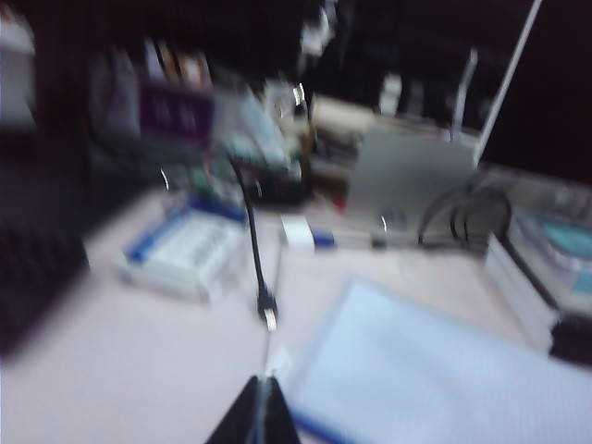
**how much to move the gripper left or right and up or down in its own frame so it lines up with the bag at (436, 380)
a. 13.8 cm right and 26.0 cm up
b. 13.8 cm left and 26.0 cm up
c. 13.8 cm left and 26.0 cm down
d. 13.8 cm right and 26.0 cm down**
d

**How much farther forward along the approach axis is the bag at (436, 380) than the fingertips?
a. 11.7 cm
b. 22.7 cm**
b

